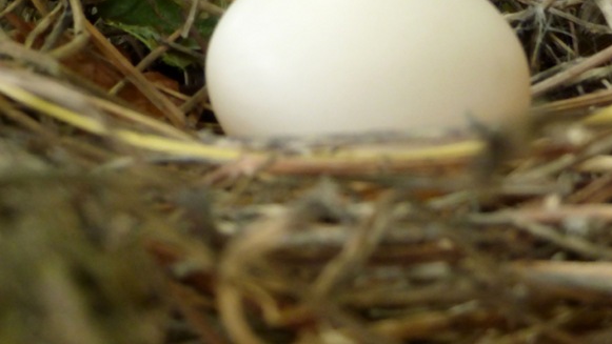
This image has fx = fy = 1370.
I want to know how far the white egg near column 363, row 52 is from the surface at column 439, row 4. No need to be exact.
1 centimetre.
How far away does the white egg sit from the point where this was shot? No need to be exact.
12 centimetres.
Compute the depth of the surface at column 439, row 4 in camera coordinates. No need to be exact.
13 centimetres.
